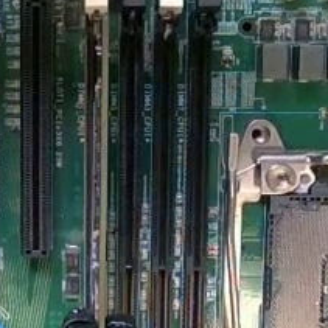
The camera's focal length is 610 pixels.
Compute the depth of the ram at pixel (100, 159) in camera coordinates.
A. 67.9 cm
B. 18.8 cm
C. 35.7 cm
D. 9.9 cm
B
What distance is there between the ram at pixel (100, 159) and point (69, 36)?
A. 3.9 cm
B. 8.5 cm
A
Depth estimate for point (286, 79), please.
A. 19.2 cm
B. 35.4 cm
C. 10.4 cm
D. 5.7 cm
A
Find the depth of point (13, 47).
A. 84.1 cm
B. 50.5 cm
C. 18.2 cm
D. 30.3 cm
C
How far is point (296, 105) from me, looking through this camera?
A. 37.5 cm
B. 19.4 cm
B
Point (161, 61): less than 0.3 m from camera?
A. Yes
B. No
A
